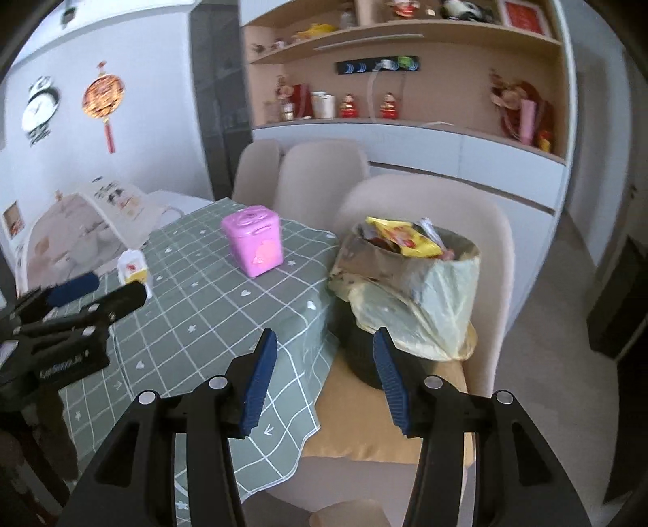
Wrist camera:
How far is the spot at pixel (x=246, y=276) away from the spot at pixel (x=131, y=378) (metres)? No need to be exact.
About 0.25 metres.
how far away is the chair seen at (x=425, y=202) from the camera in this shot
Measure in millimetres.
About 450 millimetres.
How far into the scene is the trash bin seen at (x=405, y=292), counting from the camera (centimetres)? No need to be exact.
About 29 centimetres.
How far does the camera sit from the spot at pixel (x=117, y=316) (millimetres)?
About 111 millimetres.
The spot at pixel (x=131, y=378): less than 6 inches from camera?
No.
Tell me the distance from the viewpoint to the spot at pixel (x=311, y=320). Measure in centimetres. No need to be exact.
About 34 centimetres.
